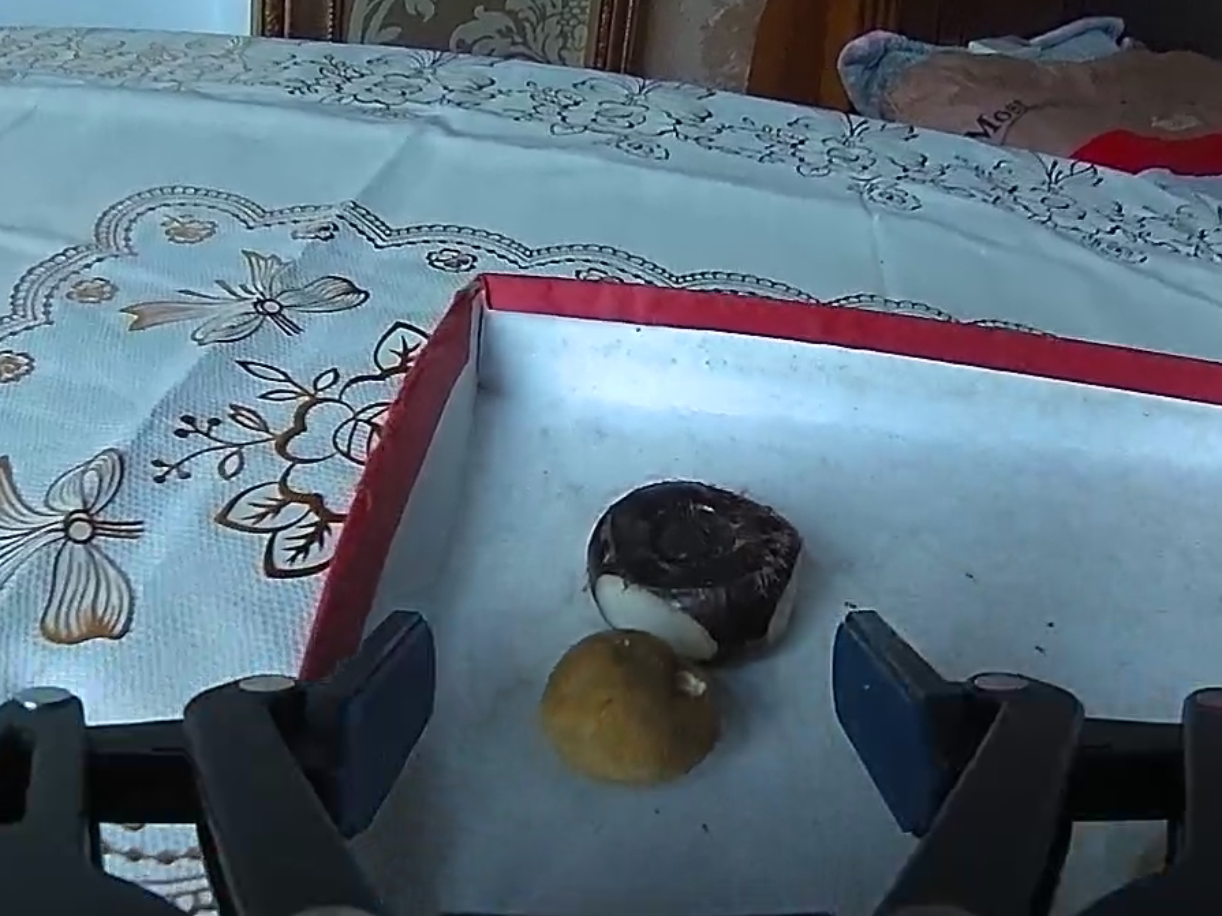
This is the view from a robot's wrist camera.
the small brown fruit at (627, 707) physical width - 3.0 centimeters
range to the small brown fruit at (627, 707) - 16.6 centimeters
